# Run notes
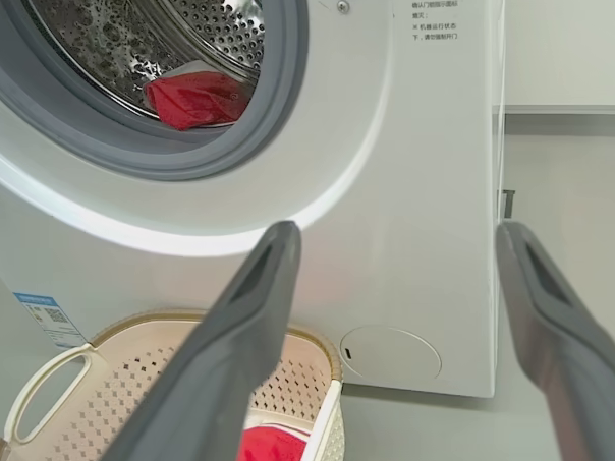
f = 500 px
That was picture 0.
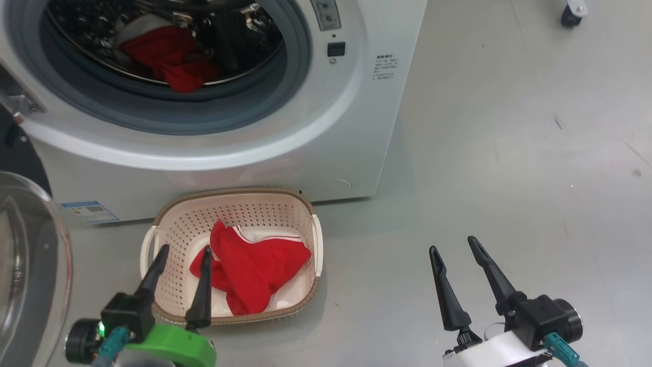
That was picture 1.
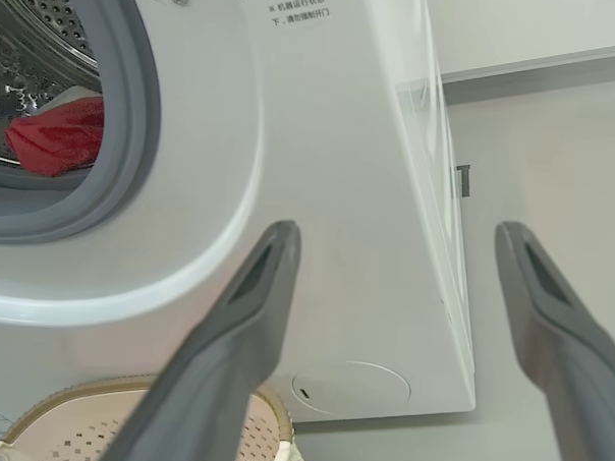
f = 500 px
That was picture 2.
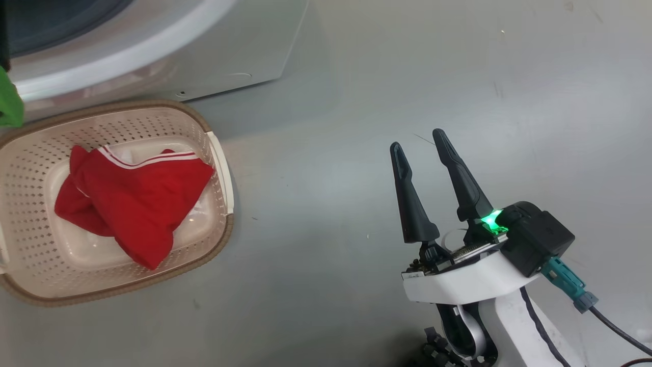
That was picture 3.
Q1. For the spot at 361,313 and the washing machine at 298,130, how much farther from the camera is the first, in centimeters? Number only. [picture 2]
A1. 9.9

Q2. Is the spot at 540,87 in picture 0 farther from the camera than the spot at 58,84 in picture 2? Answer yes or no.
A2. yes

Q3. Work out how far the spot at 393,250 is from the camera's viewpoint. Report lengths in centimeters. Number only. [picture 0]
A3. 39.6

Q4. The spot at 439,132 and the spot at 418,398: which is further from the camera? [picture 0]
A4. spot at 418,398

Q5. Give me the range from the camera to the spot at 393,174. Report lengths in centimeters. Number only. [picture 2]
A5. 26.8

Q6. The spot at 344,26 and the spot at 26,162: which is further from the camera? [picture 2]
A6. spot at 26,162

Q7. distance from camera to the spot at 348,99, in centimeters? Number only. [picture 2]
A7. 24.1

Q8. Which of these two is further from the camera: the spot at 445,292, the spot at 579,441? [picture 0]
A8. spot at 445,292

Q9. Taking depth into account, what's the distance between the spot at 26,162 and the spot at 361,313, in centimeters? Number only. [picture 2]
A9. 28.0

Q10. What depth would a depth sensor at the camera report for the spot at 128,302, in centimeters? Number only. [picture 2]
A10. 39.9

